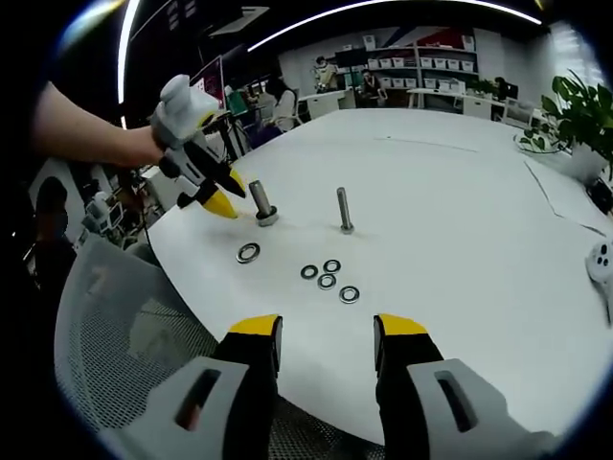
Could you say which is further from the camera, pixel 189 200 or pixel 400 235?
pixel 189 200

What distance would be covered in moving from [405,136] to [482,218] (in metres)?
0.38

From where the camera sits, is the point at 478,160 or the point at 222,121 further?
the point at 222,121

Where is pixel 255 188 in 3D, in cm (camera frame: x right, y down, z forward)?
(-9.1, -5.5, 27.0)

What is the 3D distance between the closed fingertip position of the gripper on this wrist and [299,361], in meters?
0.07

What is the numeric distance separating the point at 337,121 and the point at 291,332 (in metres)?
0.85

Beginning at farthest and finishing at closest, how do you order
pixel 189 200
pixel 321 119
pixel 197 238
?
1. pixel 321 119
2. pixel 189 200
3. pixel 197 238

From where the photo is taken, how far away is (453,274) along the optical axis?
17.1 cm

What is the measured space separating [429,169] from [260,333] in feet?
1.26

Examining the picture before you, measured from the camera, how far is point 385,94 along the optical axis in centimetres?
380.6

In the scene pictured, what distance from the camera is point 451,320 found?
138 millimetres

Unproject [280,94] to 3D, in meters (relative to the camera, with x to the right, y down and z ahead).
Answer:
(-0.496, -1.653, 2.077)

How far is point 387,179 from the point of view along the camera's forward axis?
0.34 m

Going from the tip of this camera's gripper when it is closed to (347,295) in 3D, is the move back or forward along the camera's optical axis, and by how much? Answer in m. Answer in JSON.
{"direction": "forward", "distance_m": 0.059}

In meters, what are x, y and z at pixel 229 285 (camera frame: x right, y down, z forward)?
(-0.113, 0.071, 0.227)

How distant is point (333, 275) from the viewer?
0.21 meters

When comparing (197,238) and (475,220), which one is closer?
(475,220)

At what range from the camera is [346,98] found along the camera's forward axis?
3.38 meters

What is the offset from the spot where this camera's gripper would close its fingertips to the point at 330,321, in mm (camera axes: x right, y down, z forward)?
(-2, 30, 42)

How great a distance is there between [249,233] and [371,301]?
0.21m

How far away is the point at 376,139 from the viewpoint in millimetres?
515

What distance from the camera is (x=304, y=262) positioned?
23.2 cm

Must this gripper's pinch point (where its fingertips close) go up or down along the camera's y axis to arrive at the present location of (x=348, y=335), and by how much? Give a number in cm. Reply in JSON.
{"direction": "down", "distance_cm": 3.8}

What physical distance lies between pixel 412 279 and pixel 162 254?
0.44 m

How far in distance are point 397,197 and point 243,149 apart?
91.84 inches

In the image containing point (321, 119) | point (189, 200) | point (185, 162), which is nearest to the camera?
point (185, 162)

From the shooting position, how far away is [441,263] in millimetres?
186
